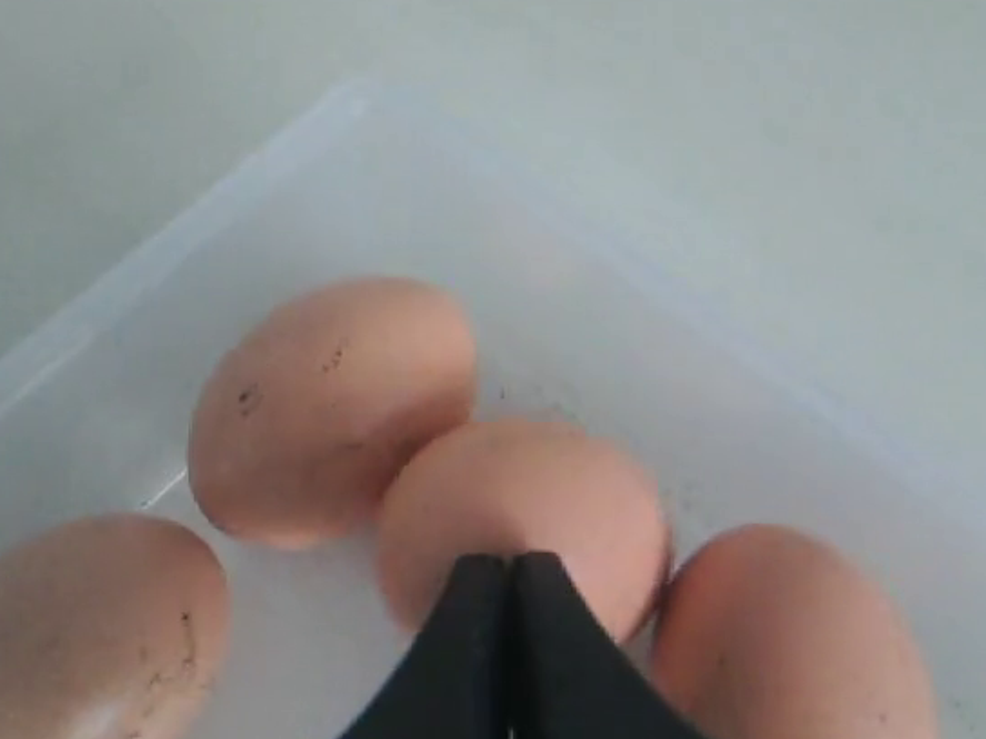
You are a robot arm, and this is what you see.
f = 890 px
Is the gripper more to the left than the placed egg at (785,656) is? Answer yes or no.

yes

